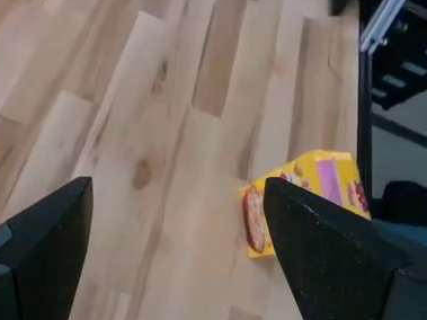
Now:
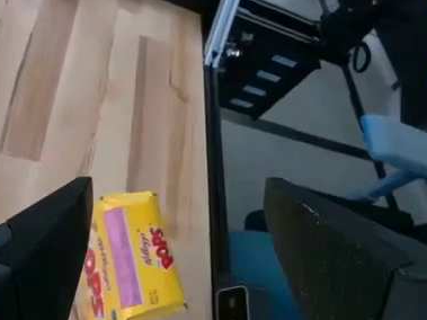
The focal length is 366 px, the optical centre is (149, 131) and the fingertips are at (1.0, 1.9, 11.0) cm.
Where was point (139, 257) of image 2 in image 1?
[346, 199]
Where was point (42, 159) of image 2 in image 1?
[223, 117]
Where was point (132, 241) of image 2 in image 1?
[341, 187]
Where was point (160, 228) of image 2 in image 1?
[360, 182]
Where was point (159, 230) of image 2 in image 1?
[360, 183]
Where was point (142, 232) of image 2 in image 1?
[348, 182]
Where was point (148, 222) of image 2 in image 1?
[352, 175]
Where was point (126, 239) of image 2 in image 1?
[336, 184]
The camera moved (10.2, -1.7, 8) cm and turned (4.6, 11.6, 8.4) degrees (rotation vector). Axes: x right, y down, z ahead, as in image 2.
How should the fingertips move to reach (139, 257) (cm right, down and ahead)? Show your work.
Match in image 1: (346, 199)
Lens distortion: small
With the camera's turn undone = (346, 199) rotated by (-4.6, -11.6, -8.4) degrees = (270, 200)
Disparity in x = 270 - 139 = 131 px
Pixels from centre = 270 - 149 = 121 px
Depth = (focal length · move right - pixels from centre · move ahead) / disparity = (366 · 10.2 - 121 · 8) / 131 = (3733.2 - 968) / 131 = 2765.2 / 131 = 21.1 cm
Right of the camera = (x - centre x) · depth / focal length = (139 - 149) · 21.1 / 366 = -0.6 cm
Down from the camera = (y - centre y) · depth / focal length = (257 - 131) · 21.1 / 366 = 7.3 cm
Offset = (right, down, depth) - fingertips = (-0.6, 7.3, 21.1) - (1.0, 1.9, 11.0) = (-1.6, 5.4, 10.1) cm
Is that point where the fingertips would close? no
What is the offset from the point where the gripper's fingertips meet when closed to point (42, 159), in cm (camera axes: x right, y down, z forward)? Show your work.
Match in image 1: (223, 117)
Lens distortion: small
With the camera's turn undone = (223, 117) rotated by (-4.6, -11.6, -8.4) degrees = (147, 141)
Disparity in x = 147 - 42 = 105 px
Pixels from centre = 147 - 149 = -2 px
Depth = (focal length · move right - pixels from centre · move ahead) / disparity = (366 · 10.2 - (-2) · 8) / 105 = (3733.2 - (-16)) / 105 = 3749.2 / 105 = 35.7 cm
Right of the camera = (x - centre x) · depth / focal length = (42 - 149) · 35.7 / 366 = -10.4 cm
Down from the camera = (y - centre y) · depth / focal length = (159 - 131) · 35.7 / 366 = 2.7 cm
Offset = (right, down, depth) - fingertips = (-10.4, 2.7, 35.7) - (1.0, 1.9, 11.0) = (-11.4, 0.8, 24.7) cm
Is that point where the fingertips would close? no
